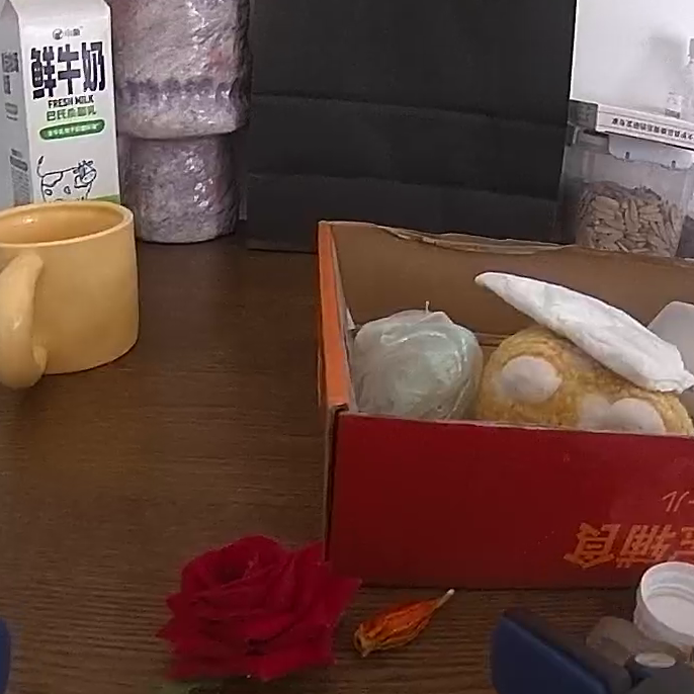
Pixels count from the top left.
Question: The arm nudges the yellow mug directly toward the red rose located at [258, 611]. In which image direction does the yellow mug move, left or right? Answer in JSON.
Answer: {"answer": "right"}

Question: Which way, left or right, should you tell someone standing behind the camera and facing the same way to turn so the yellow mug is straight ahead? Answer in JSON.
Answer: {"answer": "left"}

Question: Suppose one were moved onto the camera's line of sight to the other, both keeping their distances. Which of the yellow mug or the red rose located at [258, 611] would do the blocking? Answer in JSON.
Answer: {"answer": "the red rose"}

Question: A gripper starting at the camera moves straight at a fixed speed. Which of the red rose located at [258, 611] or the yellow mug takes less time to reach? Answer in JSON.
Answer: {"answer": "the red rose"}

